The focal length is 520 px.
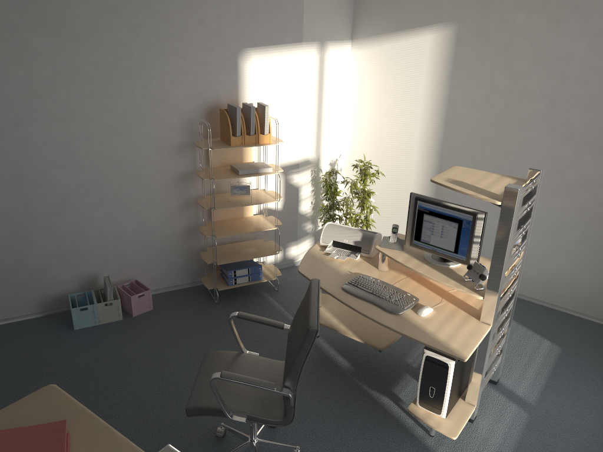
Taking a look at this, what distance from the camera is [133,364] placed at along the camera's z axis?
12.4ft

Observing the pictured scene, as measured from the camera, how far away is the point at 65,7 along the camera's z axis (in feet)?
11.9

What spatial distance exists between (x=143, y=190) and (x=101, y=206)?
352mm

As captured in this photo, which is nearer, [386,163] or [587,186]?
[587,186]

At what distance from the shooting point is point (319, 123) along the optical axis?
5.01m

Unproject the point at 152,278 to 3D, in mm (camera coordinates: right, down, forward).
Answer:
(-1325, 470, 4655)

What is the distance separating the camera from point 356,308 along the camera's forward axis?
3169 mm

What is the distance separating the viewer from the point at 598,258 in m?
4.33

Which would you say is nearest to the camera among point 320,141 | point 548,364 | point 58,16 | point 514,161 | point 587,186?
point 58,16

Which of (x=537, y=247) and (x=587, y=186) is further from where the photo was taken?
(x=537, y=247)

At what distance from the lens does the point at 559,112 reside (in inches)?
165

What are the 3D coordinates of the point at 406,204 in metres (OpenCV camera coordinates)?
(1.05, -0.22, 5.27)

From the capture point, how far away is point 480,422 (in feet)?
10.9

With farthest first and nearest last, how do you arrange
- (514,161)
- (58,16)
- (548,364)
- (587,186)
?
(514,161) > (587,186) > (548,364) > (58,16)

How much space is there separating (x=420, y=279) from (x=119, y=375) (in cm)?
218

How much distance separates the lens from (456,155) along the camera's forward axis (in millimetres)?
4805

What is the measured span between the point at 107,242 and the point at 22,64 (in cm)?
149

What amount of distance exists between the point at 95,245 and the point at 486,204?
11.3 ft

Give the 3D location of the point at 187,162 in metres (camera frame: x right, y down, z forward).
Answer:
(-0.97, -0.54, 4.42)

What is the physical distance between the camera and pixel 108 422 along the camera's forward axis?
3.23m

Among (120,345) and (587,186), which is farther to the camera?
(587,186)

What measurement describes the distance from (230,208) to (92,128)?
3.98 ft

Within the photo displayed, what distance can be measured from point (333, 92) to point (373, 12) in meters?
0.81
